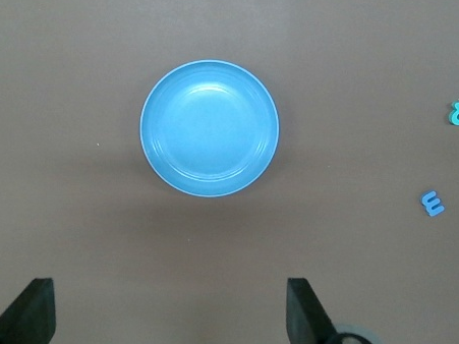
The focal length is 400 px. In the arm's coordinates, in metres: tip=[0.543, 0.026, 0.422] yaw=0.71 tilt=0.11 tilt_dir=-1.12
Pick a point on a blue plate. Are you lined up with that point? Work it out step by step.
Blue plate: at (210, 122)
Where the gripper would land: (197, 125)
Error right in the image ~ 0.019 m
Error up in the image ~ 0.004 m
Image right, in the arm's axes = (cos(yaw), sin(yaw)) = (cos(0.71), sin(0.71)) = (0.758, 0.652)
Image up, in the arm's axes = (-sin(yaw), cos(yaw)) = (-0.652, 0.758)
Move = error right * image right + error up * image up = 0.019 * (0.758, 0.652) + 0.004 * (-0.652, 0.758) = (0.012, 0.015) m
Goal = tip + move = (0.543, 0.026) + (0.012, 0.015) = (0.555, 0.041) m
Length of the move = sqrt(0.012**2 + 0.015**2) = 0.019 m
Lined up (within 0.02 m)? 0.019 < 0.02, so yes
